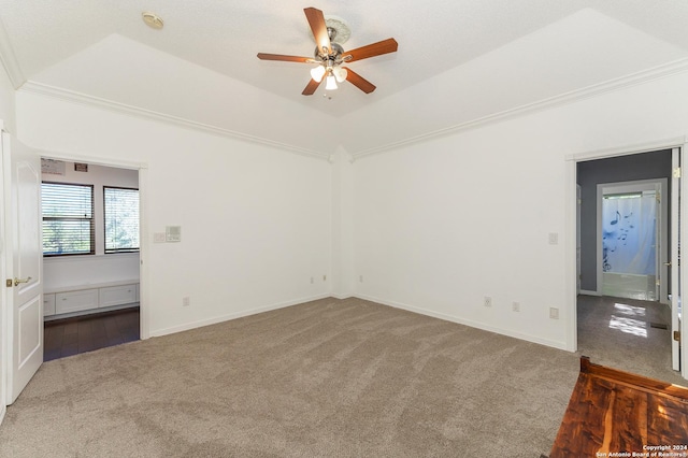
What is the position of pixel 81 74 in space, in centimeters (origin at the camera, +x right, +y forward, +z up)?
(-270, 294, 158)

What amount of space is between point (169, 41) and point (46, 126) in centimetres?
164

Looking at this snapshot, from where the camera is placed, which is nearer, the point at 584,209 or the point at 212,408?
the point at 212,408

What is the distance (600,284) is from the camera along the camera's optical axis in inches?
227

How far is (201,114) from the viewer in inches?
151

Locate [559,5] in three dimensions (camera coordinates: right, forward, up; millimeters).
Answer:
(1747, 2324, 1808)

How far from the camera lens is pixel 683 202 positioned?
261 centimetres

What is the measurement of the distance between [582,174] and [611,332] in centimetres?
366

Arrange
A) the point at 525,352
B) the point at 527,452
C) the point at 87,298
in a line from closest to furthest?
the point at 527,452 < the point at 525,352 < the point at 87,298

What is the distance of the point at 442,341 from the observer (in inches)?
137

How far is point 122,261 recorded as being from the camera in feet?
17.2

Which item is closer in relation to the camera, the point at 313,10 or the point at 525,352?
the point at 313,10

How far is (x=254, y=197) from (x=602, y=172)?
675cm

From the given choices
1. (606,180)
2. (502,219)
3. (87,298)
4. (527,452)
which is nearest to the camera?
(527,452)

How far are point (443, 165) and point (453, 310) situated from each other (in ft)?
7.11

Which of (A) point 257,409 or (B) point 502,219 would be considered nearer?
(A) point 257,409

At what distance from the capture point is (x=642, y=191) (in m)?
5.61

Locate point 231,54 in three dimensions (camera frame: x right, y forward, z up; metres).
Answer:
(-1.16, 2.97, 1.81)

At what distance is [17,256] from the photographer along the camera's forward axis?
2377 millimetres

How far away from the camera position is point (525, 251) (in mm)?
3555

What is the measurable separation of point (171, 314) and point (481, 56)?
4.81 meters

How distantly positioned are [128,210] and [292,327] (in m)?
4.05

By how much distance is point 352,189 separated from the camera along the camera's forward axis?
5.77m
